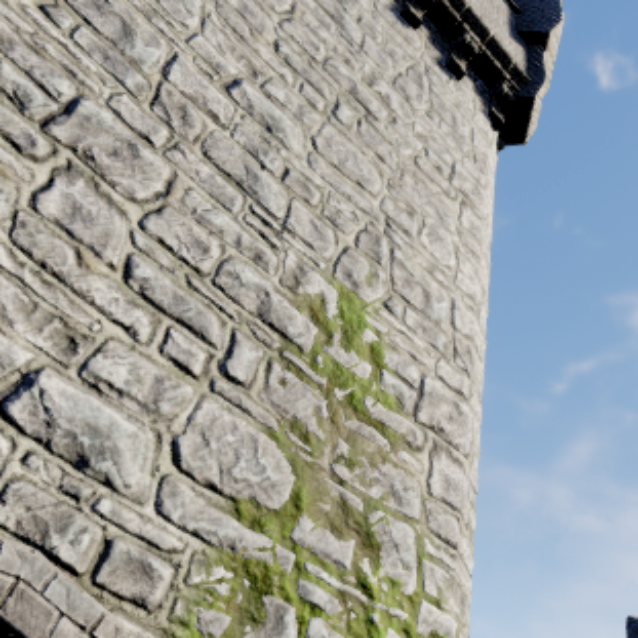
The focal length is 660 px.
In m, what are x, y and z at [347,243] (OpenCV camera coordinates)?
(0.25, -0.69, 5.91)

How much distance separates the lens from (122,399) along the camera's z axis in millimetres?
3663

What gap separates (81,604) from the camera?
9.64 feet

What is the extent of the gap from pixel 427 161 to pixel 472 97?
9.00ft

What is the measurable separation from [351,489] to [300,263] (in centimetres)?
182

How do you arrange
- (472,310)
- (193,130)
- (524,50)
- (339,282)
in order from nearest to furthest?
(193,130) → (339,282) → (472,310) → (524,50)

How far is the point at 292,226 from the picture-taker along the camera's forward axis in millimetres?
5440

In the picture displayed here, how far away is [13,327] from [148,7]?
3.28 meters

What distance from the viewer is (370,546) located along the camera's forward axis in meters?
4.52

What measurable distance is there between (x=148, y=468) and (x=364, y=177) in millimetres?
4020

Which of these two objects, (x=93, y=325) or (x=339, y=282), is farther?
(x=339, y=282)

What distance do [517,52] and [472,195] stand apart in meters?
4.46

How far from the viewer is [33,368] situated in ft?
11.1

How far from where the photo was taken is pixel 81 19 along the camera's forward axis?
473 cm

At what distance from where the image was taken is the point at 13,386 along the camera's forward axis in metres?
3.26

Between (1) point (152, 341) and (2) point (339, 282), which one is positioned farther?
(2) point (339, 282)

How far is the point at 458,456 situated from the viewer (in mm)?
5694

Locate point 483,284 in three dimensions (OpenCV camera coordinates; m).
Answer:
(1.89, -0.41, 7.66)

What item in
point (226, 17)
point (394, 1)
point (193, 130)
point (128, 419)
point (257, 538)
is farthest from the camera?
point (394, 1)

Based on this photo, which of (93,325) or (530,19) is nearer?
(93,325)

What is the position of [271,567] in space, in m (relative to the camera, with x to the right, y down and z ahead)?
(-0.28, 1.46, 3.89)

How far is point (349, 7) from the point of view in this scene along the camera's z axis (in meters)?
8.20

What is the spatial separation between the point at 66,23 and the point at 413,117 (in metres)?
4.58
